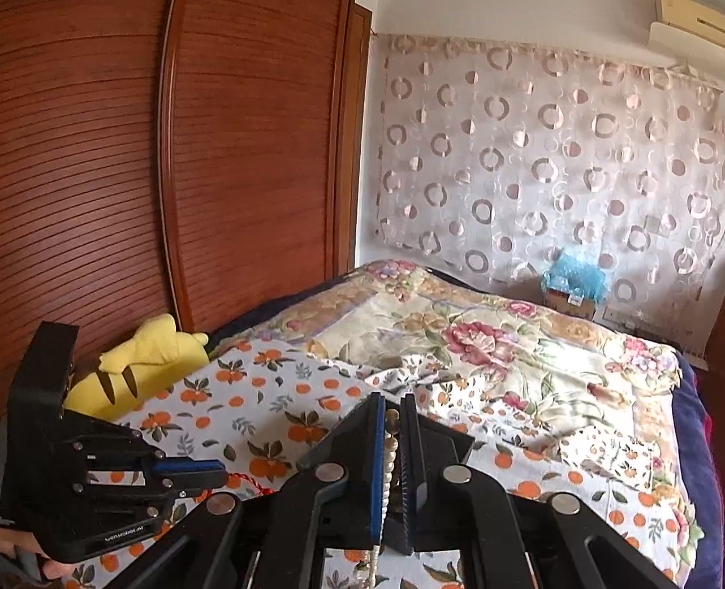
The distance between the lens and point (482,265) is 2.08m.
The camera is separated from point (387,202) by 2.32m.
Weighing point (527,401) against point (474,161) for camera distance, the nearer is point (527,401).
The image puts point (191,301) at a depth of 0.96m.
